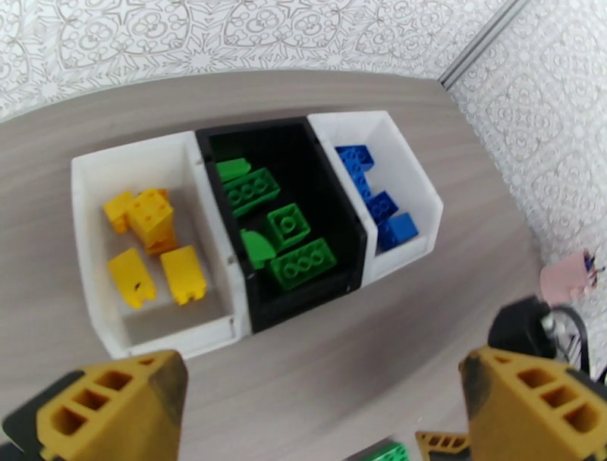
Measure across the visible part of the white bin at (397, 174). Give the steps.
Physical size ≈ 18.5 cm
Edges: (359, 111), (408, 263)
Apparent size = √((408 - 359)² + (263 - 111)²) = 160 px
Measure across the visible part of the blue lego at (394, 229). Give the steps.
Physical size ≈ 3.2 cm
Edges: (389, 219), (401, 243)
Apparent size = √((401 - 389)² + (243 - 219)²) = 27 px
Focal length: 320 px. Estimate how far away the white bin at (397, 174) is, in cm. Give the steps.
Depth = focal length × physical size / apparent size = 320 × 18.5 / 160 = 37.0 cm
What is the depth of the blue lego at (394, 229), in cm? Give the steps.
Depth = focal length × physical size / apparent size = 320 × 3.2 / 27 = 37.9 cm
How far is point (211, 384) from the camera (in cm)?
24.8
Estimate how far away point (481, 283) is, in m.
0.433
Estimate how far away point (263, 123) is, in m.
0.297
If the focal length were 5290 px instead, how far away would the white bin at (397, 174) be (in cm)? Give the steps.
Depth = focal length × physical size / apparent size = 5290 × 18.5 / 160 = 611.7 cm
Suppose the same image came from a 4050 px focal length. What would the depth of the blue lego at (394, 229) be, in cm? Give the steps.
Depth = focal length × physical size / apparent size = 4050 × 3.2 / 27 = 480.0 cm
